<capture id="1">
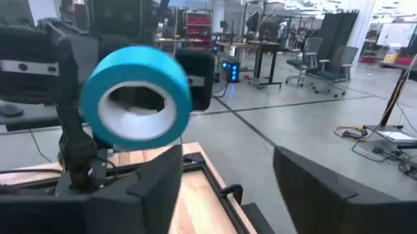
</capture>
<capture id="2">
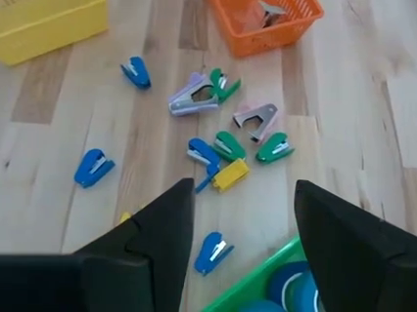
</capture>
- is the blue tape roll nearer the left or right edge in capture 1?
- left
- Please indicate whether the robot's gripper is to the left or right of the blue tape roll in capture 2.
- left
